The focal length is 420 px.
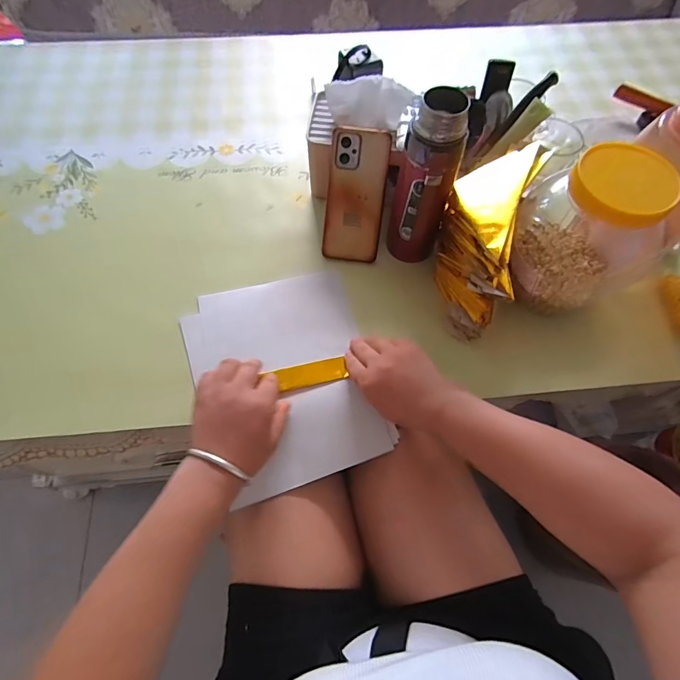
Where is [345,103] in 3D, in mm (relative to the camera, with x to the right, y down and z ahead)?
(7, -317, 567)

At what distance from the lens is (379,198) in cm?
55.6

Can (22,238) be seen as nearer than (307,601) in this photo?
No

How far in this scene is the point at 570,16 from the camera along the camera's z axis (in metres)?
1.211

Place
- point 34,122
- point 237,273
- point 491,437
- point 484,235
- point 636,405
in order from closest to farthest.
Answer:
1. point 491,437
2. point 484,235
3. point 237,273
4. point 34,122
5. point 636,405

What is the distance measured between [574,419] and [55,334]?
2.855 ft

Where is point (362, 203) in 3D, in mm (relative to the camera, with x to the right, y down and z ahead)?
(30, -181, 559)

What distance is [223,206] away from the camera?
63.3 centimetres

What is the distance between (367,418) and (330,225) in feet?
0.864

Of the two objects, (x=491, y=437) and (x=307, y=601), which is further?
(x=307, y=601)

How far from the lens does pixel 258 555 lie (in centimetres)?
45.6

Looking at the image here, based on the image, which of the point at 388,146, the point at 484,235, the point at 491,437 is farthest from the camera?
the point at 388,146

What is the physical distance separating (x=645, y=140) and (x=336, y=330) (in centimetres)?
41.6

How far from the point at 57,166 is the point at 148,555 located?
2.041 feet

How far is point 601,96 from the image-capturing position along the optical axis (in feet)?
2.563

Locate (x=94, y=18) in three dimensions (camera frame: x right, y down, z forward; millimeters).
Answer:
(-644, -843, 1109)

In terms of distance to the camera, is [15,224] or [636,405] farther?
[636,405]

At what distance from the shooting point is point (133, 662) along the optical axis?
0.307 m

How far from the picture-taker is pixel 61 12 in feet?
3.564

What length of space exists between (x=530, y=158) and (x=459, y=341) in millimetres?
227

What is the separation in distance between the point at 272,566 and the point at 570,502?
30.1cm

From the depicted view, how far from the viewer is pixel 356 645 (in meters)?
0.403

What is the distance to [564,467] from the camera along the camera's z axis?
0.350m
